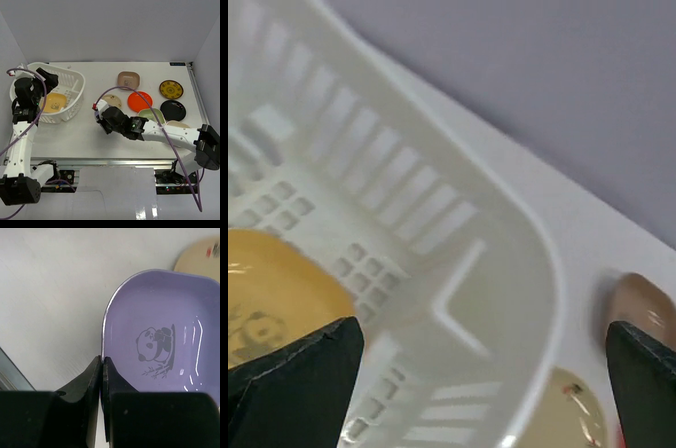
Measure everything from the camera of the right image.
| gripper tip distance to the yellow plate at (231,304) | 307 millimetres. |
